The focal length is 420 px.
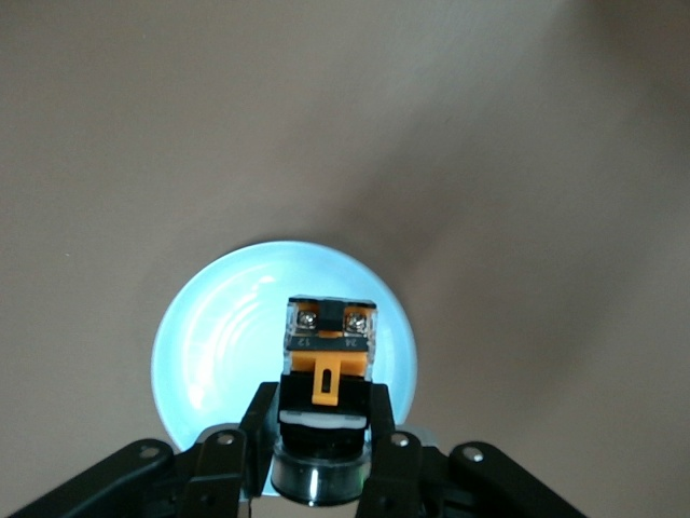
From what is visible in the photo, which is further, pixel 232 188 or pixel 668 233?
pixel 668 233

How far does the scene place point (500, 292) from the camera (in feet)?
1.066

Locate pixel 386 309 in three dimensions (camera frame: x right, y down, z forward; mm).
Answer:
(28, 33, 304)

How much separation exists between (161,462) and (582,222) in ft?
1.084

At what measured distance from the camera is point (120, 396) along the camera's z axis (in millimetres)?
307

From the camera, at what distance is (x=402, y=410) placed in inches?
12.06

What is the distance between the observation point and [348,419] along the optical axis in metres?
0.134

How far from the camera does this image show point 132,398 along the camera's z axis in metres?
0.308

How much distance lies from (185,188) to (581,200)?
0.987 feet

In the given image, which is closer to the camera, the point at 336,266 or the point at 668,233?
the point at 336,266

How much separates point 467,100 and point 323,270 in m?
0.166

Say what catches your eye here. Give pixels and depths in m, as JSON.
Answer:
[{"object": "orange switch", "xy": [327, 367], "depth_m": 0.136}]

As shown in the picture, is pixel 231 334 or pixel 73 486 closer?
pixel 73 486

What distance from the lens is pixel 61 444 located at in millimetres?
306

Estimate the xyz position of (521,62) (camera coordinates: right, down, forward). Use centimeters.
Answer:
(13.1, -15.2, 31.4)

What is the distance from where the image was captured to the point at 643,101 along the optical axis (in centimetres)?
32.3

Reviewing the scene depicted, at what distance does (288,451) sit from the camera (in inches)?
5.36

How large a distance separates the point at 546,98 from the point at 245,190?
9.36 inches
